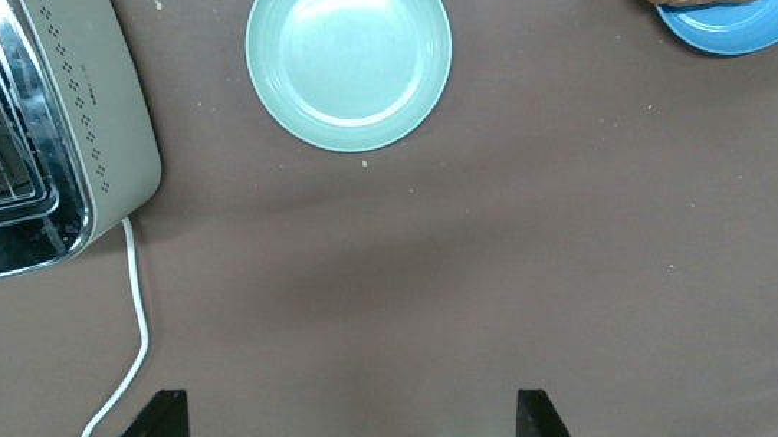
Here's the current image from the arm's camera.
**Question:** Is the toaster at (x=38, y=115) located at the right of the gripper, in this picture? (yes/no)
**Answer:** no

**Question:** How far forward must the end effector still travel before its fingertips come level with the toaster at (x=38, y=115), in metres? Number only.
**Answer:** 0.225

